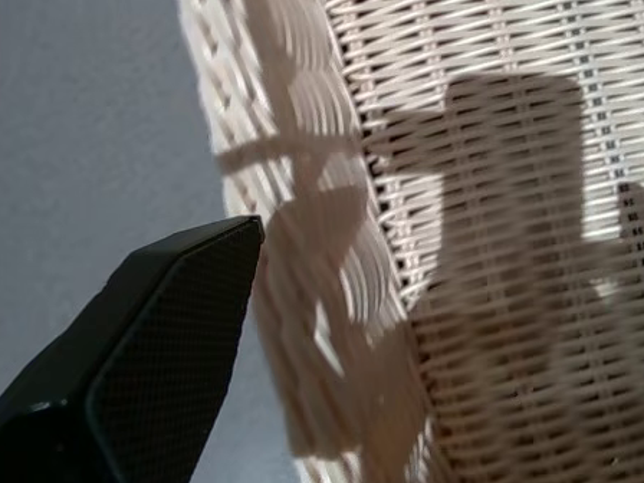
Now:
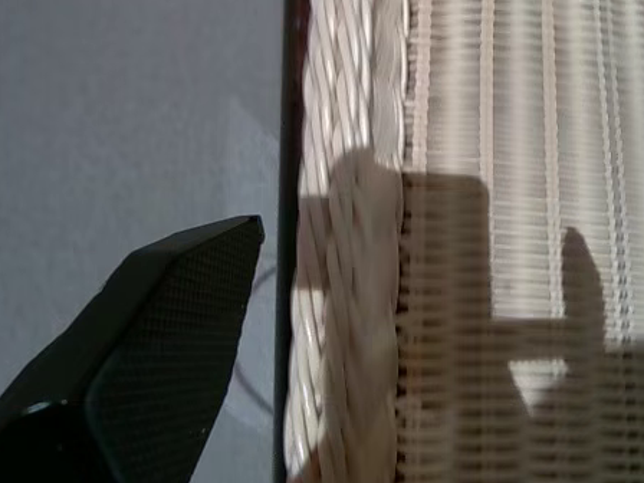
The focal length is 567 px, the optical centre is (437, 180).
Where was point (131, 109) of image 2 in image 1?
[159, 103]
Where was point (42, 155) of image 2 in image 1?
[103, 170]
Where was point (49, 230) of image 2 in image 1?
[134, 232]
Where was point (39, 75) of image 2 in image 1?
[72, 100]
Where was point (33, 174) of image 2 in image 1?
[102, 189]
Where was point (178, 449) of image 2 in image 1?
on the gripper
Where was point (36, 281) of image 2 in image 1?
hidden
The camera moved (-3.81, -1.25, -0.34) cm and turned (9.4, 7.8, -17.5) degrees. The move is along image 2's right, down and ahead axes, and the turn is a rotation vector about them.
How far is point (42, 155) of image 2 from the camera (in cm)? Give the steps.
Same point in image 1: (103, 170)
Lens distortion: too large to triangulate
Estimated depth ≈ 55.3 cm
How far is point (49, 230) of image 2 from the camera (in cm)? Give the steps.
Same point in image 1: (134, 232)
Lens distortion: too large to triangulate
Estimated depth ≈ 53.7 cm
